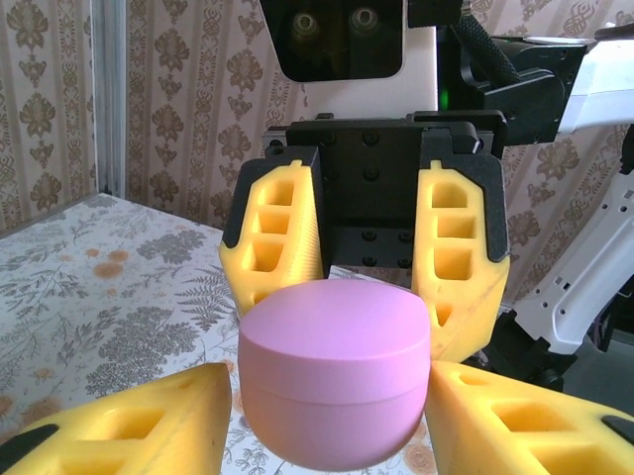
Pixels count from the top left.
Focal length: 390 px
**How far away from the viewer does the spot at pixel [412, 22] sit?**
11.4 centimeters

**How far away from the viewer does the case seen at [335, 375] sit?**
6.2 centimeters

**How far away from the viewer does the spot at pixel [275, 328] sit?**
7.1 centimeters

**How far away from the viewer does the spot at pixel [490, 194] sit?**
11.5 centimeters

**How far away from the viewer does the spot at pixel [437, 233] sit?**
11.5 centimeters

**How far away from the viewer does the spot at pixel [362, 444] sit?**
6.6 centimeters

